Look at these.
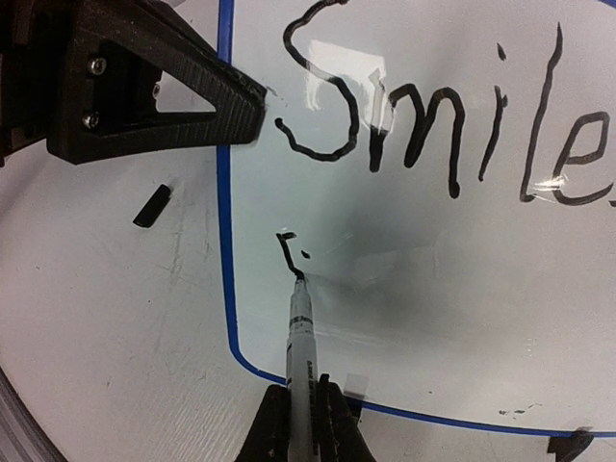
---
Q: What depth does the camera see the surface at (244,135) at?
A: Around 10.9 centimetres.
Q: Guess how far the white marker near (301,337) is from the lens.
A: The white marker near (301,337) sits about 10.2 centimetres away.
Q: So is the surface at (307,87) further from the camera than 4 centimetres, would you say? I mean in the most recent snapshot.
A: Yep.
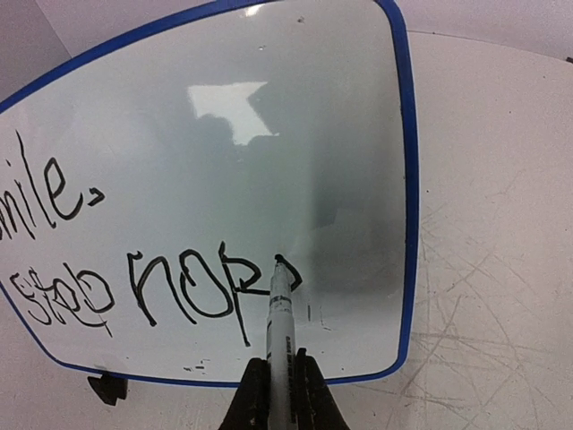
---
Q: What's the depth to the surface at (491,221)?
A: About 23.4 centimetres from the camera.
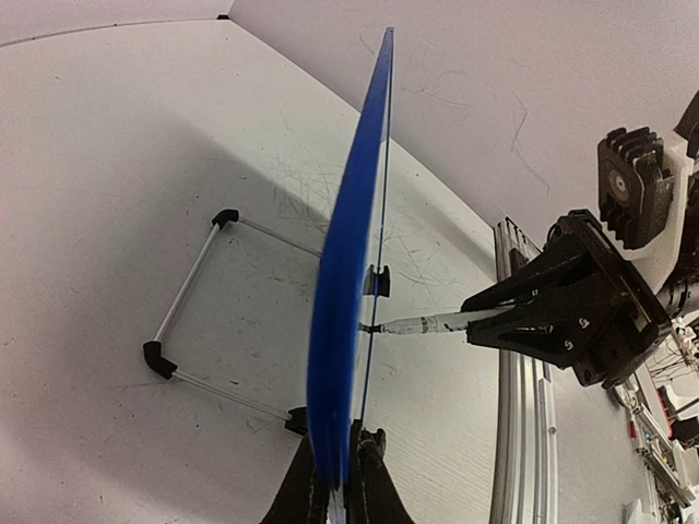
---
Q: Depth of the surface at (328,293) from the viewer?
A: It's roughly 4.5 centimetres from the lens.
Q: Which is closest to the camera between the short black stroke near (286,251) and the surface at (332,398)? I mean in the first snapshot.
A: The closer one is the surface at (332,398).
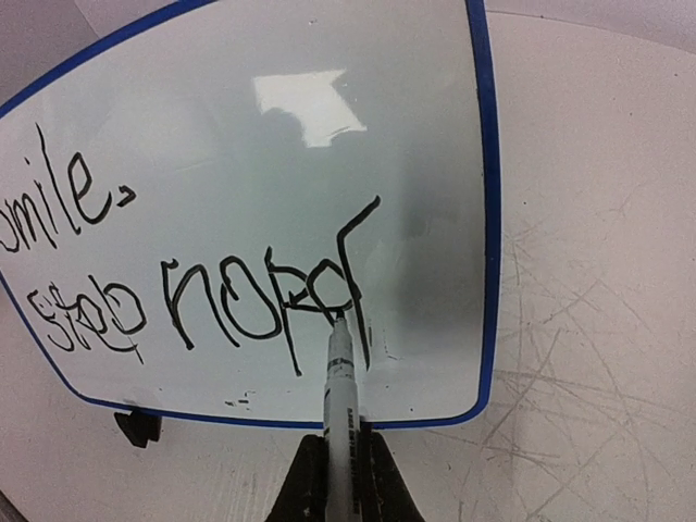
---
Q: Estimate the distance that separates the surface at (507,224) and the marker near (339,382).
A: Roughly 20.2 centimetres.
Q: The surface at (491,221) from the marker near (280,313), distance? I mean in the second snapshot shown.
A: Somewhere around 23.1 centimetres.
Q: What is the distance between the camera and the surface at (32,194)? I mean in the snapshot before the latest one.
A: 20.8 centimetres, roughly.
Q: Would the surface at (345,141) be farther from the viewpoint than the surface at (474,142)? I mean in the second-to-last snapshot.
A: Nope.
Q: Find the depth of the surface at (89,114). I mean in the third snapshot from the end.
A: Its depth is about 11.4 centimetres.
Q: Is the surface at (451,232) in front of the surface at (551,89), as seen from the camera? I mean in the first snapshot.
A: Nope.
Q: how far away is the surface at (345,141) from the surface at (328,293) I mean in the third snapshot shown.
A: Roughly 54.2 centimetres in a straight line.
